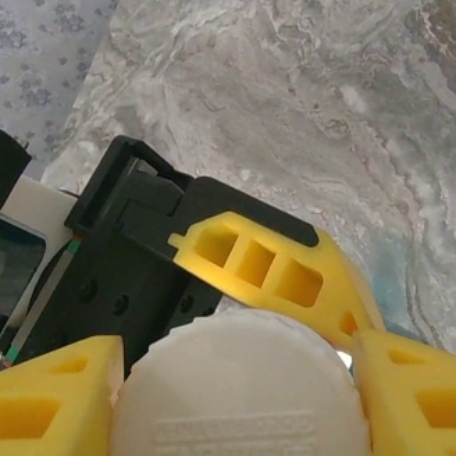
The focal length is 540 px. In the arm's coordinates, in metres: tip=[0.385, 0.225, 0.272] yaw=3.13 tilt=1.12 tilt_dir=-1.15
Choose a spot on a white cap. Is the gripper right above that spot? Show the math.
White cap: at (238, 402)
Where the gripper would land: (236, 361)
Offset right in the picture ~ 0.010 m
Offset up in the picture ~ -0.008 m
Picture right, in the arm's axes = (cos(yaw), sin(yaw)) = (cos(3.13), sin(3.13)) = (-1.000, 0.012)
Picture up, in the arm's axes = (-sin(yaw), cos(yaw)) = (-0.012, -1.000)
Move = offset right * picture right + offset up * picture up = 0.010 * (-1.000, 0.012) + (-0.008) * (-0.012, -1.000) = (-0.010, 0.008) m
Goal = tip + move = (0.385, 0.225) + (-0.010, 0.008) = (0.375, 0.233) m
Distance to move = sqrt((-0.010)**2 + 0.008**2) = 0.013 m
Lined up (within 0.02 m)? 0.013 < 0.02, so yes
